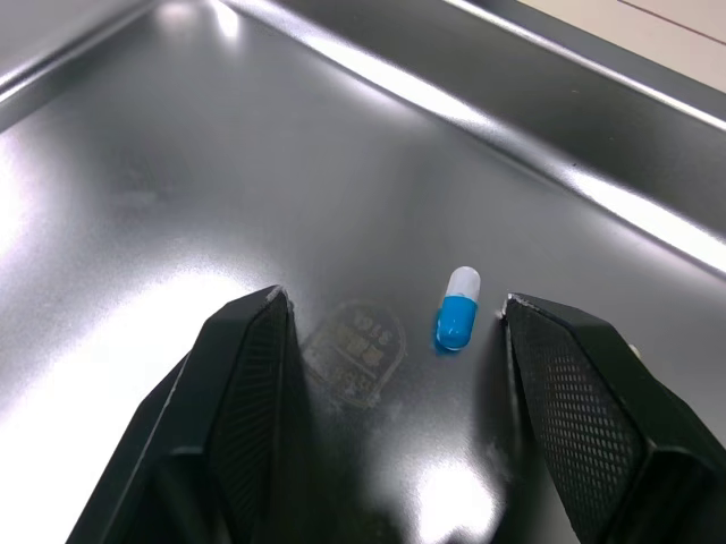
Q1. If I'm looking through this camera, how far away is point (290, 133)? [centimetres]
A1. ~12.7 centimetres

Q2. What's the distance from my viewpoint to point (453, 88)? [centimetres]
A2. ~12.9 centimetres

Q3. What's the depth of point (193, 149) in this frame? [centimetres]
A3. ~12.2 centimetres

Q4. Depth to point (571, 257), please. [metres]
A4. ~0.113 metres

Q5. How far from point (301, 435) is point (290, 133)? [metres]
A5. ~0.083 metres

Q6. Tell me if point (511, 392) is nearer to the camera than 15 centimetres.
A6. yes

